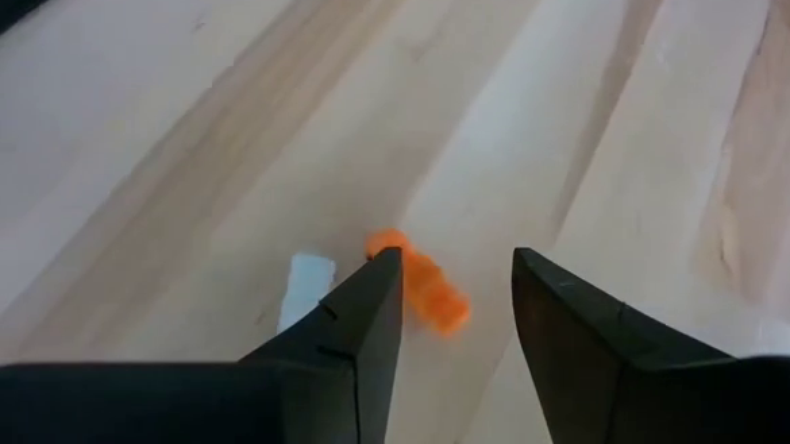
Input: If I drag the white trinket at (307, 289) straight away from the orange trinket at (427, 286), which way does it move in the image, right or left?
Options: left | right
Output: left
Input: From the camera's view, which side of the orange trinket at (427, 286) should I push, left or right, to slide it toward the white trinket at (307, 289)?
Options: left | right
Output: right
